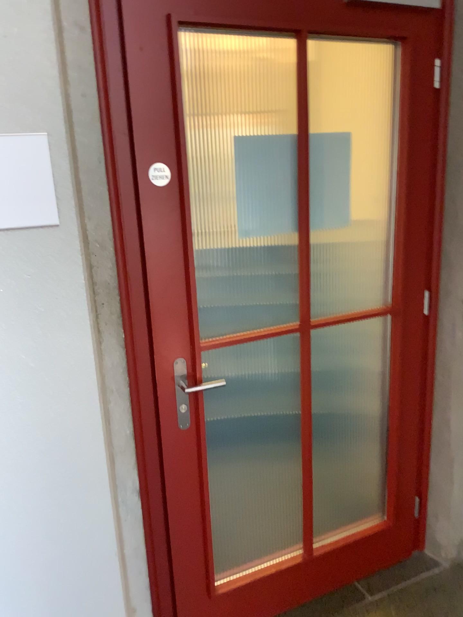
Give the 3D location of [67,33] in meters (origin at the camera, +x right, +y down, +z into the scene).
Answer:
(-0.36, -0.60, 1.14)

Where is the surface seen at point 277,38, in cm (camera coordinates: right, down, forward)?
(13, -75, 146)

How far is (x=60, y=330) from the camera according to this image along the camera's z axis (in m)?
1.30

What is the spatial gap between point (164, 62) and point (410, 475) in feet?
5.75

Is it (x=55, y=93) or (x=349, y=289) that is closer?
(x=55, y=93)

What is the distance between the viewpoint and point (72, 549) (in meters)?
1.44

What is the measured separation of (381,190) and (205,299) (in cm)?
73

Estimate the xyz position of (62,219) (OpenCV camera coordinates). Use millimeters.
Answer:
(-408, -201, 1244)

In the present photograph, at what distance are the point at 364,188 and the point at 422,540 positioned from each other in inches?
58.5

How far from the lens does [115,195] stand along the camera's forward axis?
53.7 inches

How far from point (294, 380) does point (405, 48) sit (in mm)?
1117

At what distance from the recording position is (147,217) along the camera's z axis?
1.40 m

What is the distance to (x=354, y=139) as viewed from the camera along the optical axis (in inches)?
65.6

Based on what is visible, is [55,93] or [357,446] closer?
[55,93]

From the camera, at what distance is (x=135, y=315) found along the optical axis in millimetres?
1451

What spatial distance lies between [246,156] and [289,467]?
3.51 feet

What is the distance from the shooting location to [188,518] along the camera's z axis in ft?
5.41

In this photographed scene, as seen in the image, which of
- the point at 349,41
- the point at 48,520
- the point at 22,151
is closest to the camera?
the point at 22,151

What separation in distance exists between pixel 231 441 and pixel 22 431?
67 cm

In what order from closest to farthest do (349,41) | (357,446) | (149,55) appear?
(149,55) < (349,41) < (357,446)

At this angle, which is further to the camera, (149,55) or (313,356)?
(313,356)

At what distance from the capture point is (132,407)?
1453mm

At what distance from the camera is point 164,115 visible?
1.35 m
